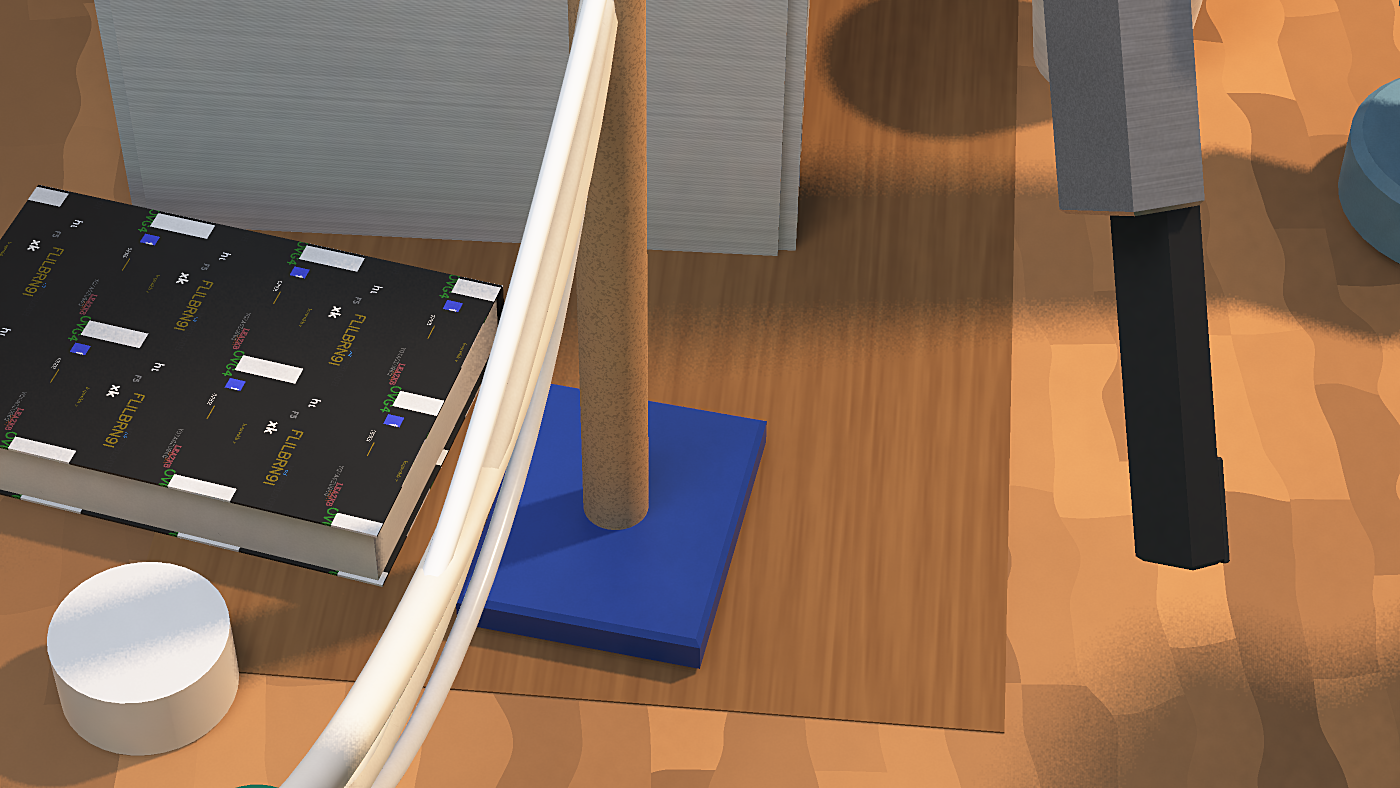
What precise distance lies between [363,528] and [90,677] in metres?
0.105

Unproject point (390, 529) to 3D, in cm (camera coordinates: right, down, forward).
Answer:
(-10.7, 4.7, 95.9)

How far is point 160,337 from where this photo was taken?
3.287 feet

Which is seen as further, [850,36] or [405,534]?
[850,36]

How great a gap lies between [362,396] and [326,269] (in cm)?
6.7

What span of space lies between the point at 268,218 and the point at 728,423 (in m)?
0.211

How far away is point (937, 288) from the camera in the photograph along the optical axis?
106.2 cm

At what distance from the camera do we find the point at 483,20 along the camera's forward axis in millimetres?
999

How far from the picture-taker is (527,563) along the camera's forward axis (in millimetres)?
946

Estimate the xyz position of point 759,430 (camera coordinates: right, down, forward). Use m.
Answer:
(0.021, 0.013, 0.990)

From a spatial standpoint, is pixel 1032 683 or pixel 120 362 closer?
pixel 1032 683

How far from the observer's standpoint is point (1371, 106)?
3.562ft

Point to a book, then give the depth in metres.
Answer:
(230, 381), 0.987 metres

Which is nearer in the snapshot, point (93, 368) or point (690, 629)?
point (690, 629)

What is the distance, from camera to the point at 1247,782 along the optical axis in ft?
2.969

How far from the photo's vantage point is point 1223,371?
1.034m

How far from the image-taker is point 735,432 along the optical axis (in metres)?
0.989

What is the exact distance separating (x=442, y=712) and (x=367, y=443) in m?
0.104
